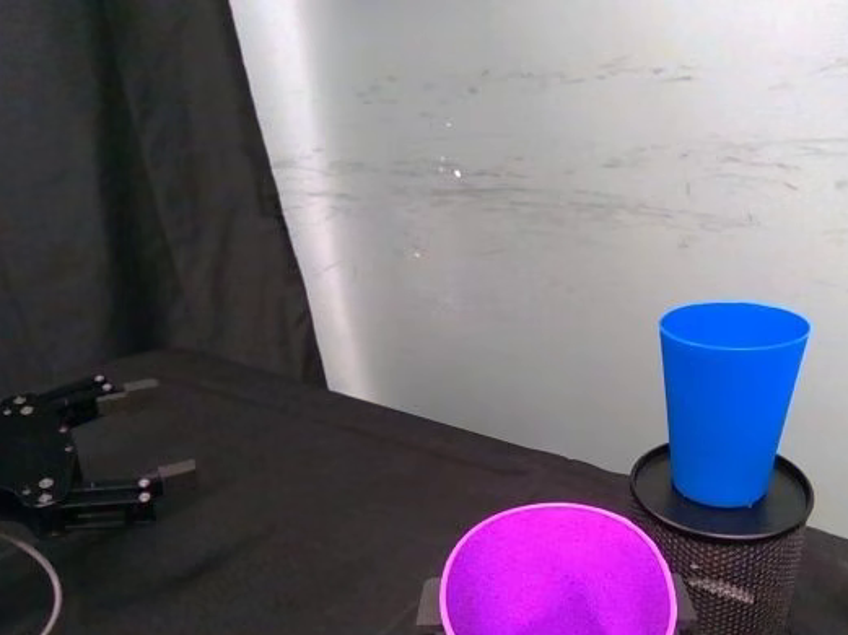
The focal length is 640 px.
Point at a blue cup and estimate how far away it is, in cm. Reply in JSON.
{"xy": [733, 354], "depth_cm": 25.3}
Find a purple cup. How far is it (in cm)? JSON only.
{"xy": [557, 593], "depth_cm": 17.1}
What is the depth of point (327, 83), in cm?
88.5
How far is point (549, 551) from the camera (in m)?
0.17
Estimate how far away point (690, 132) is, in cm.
65.2
